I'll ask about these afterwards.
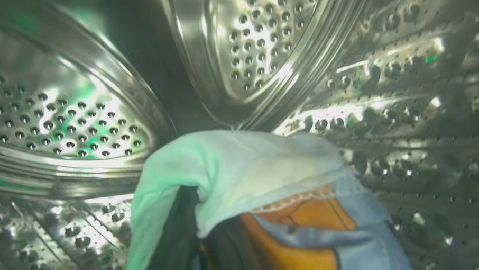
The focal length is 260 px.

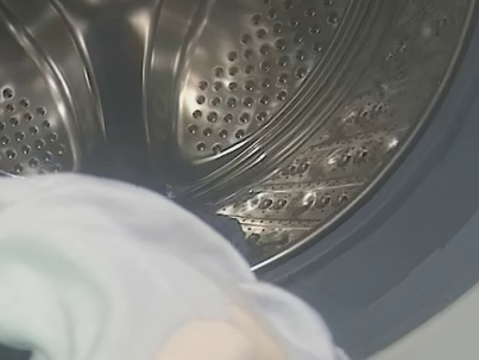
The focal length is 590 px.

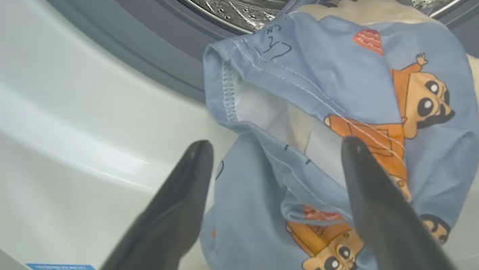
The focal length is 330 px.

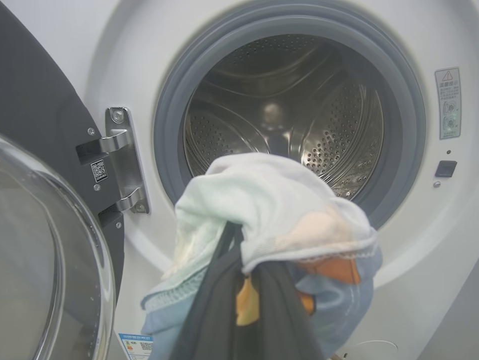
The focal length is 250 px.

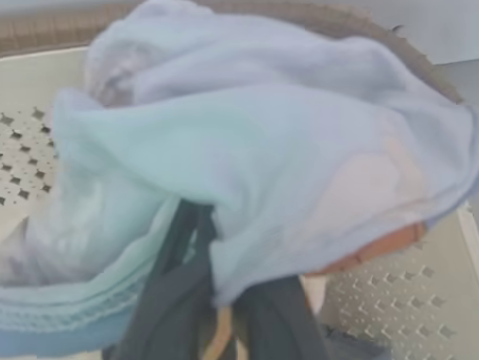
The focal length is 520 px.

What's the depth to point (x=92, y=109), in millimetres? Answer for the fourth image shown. 273
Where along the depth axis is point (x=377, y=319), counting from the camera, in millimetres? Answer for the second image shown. 272
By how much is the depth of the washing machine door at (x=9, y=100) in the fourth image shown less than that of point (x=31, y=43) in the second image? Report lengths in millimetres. 315
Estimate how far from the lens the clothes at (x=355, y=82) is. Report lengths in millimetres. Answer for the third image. 143
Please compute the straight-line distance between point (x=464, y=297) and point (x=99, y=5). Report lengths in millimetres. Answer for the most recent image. 162
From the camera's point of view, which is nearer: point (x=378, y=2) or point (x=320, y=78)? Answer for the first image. point (x=378, y=2)
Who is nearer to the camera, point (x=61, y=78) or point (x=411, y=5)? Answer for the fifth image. point (x=61, y=78)
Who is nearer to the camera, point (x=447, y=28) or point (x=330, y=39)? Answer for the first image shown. point (x=447, y=28)
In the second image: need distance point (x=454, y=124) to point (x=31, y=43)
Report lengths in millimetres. 343
